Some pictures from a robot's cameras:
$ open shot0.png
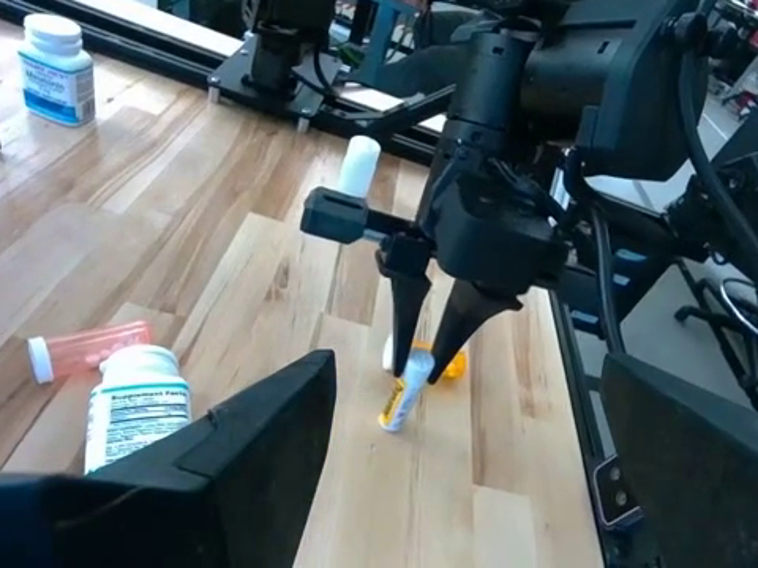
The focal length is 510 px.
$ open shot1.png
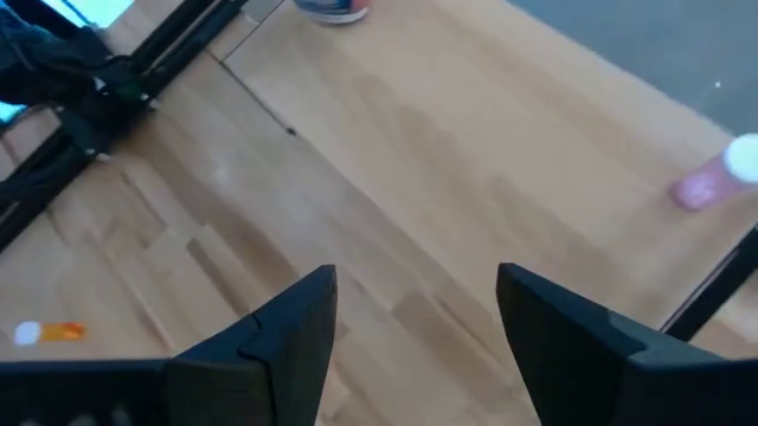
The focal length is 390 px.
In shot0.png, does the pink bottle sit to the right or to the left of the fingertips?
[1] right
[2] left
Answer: [2]
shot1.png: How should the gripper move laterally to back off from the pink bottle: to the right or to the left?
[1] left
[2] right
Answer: [1]
